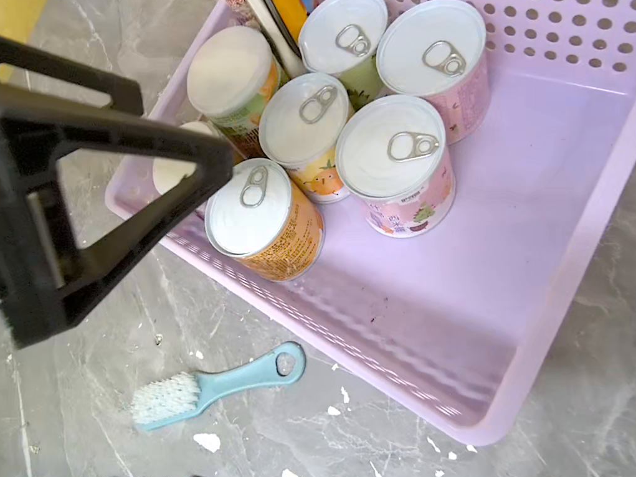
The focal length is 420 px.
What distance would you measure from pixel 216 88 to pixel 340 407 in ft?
0.82

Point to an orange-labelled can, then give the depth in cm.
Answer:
(265,218), 30.9 cm

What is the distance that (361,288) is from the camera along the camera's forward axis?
326mm

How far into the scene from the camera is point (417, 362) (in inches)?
11.48

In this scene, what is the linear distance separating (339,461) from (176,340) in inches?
7.10

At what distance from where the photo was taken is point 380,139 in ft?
0.96

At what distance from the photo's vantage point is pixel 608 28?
0.888 feet

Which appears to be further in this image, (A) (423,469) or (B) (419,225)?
(B) (419,225)

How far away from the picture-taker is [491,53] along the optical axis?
0.34 metres

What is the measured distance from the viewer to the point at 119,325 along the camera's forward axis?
0.41 meters

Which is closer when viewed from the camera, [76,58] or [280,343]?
[280,343]

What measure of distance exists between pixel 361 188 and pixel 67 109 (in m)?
0.20

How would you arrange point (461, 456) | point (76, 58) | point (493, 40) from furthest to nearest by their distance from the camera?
1. point (76, 58)
2. point (493, 40)
3. point (461, 456)

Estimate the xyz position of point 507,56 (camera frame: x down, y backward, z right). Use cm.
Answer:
(-12.9, -33.1, 14.6)

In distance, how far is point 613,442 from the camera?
0.24 meters

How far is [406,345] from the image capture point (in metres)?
0.30

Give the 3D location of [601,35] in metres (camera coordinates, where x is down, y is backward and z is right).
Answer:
(-0.120, -0.276, 0.181)

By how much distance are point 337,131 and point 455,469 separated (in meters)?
0.23
